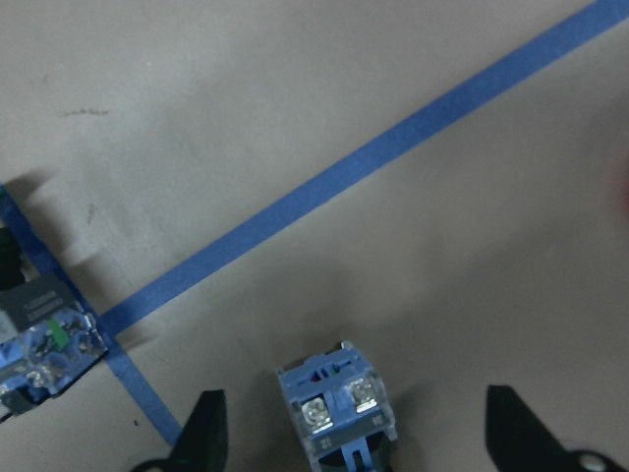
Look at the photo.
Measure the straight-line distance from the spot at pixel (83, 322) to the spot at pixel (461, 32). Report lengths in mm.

174mm.

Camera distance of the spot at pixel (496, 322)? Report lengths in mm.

172mm.

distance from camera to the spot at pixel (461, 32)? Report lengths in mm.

152mm.

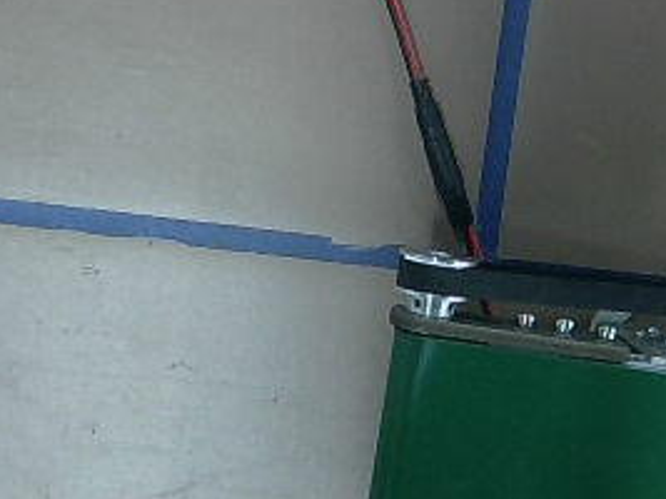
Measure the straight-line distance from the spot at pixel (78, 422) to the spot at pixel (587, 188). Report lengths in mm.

227mm.

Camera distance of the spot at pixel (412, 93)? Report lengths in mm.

455mm.

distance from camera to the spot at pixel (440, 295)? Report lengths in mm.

396mm.

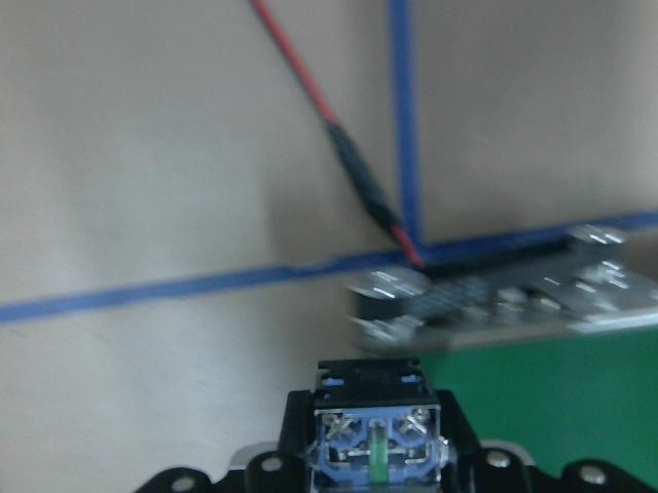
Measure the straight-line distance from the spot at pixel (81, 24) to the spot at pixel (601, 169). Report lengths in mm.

252mm.

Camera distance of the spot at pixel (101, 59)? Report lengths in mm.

207mm.

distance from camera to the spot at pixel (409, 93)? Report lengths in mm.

222mm.

